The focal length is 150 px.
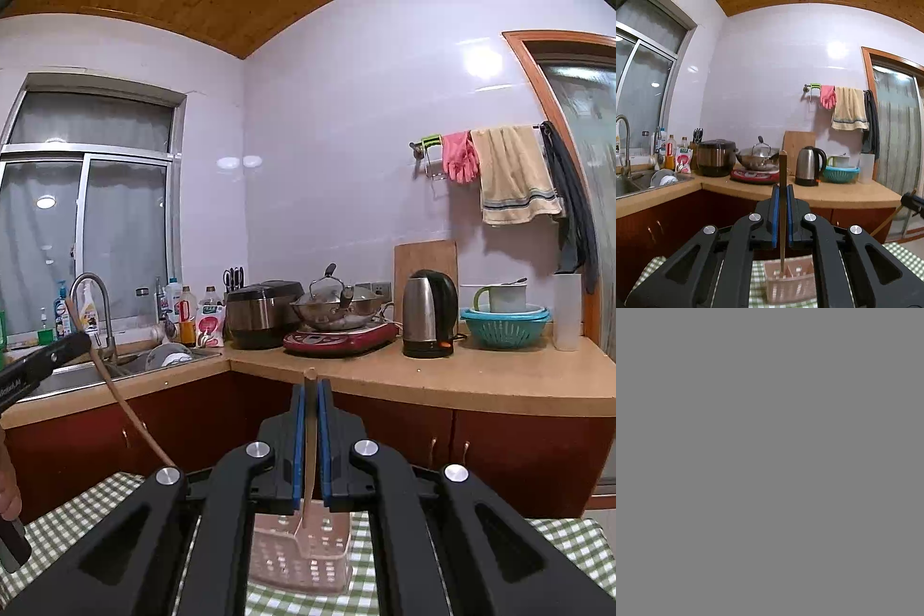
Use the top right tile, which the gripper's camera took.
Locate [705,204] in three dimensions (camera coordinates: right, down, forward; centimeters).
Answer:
(-39.3, 30.1, 78.6)

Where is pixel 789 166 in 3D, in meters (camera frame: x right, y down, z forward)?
(0.153, 0.098, 1.142)

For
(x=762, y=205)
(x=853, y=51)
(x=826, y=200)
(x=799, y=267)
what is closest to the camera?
(x=762, y=205)

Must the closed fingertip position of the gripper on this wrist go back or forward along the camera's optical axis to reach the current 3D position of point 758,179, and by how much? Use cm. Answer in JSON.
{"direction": "forward", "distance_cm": 66.7}

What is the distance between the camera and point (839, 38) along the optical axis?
1028 mm

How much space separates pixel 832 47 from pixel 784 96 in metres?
0.731

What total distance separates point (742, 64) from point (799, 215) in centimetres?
161.0

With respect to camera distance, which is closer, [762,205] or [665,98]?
[762,205]

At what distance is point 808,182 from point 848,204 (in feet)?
0.944

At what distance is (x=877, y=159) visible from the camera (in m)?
0.903

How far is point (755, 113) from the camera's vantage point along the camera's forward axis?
1.283m

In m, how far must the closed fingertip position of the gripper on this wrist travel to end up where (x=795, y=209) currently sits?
0.042

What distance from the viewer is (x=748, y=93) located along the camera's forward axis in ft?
4.262

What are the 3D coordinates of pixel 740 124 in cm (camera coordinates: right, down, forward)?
(-27.9, -27.0, 132.4)

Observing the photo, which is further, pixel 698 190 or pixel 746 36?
pixel 746 36

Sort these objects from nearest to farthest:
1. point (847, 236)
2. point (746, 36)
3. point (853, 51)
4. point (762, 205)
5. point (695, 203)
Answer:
point (847, 236), point (762, 205), point (695, 203), point (853, 51), point (746, 36)

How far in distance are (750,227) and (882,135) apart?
5.421 ft

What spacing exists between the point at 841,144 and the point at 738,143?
2.963ft

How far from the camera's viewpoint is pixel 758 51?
1.266 m

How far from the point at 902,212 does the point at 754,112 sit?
198.7 centimetres

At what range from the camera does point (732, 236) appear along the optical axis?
0.205ft

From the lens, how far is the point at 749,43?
4.245 ft

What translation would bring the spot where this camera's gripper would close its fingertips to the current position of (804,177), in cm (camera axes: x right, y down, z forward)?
(18.9, 10.4, 69.1)

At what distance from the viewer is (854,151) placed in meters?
1.051

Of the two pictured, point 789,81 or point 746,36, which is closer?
point 789,81

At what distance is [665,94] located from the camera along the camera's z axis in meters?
1.049

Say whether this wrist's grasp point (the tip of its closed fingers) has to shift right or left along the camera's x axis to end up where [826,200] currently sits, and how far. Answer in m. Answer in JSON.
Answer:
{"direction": "right", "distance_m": 0.234}
